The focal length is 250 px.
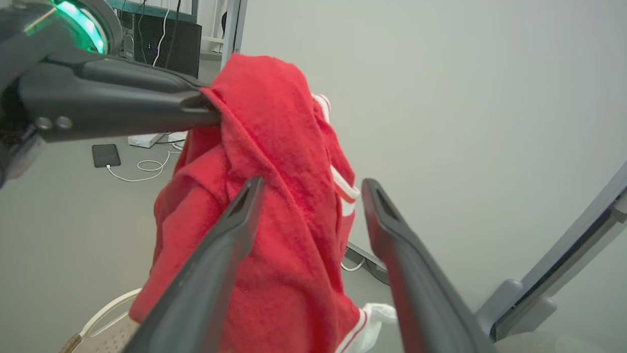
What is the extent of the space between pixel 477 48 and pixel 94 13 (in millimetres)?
604

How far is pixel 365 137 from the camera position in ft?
2.18

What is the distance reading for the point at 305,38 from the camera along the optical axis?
25.97 inches

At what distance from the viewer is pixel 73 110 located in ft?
0.27

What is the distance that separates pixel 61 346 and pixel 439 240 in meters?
0.84

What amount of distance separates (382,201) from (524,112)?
57.6 centimetres

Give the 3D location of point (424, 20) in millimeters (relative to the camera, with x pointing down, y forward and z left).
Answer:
(-336, 518, -238)

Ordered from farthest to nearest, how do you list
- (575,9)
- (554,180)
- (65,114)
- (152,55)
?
1. (152,55)
2. (554,180)
3. (575,9)
4. (65,114)

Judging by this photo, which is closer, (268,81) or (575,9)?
(268,81)

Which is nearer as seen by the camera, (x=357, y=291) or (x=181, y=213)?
(x=181, y=213)

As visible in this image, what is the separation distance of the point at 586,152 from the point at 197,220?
2.222 ft

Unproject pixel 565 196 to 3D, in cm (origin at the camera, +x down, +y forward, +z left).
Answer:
(4.1, 48.9, -51.8)

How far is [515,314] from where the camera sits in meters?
0.61

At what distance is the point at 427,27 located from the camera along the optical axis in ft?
1.71

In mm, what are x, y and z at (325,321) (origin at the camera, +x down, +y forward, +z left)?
(60, 104, -5)

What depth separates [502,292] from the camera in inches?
23.78

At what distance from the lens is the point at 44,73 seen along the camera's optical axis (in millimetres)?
81

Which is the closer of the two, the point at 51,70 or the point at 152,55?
the point at 51,70

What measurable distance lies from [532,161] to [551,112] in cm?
10.2

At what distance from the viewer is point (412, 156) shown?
61.8 cm

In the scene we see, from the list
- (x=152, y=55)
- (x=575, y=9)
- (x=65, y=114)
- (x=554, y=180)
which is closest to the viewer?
(x=65, y=114)

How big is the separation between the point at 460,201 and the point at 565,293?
311mm

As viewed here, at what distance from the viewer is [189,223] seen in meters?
0.10
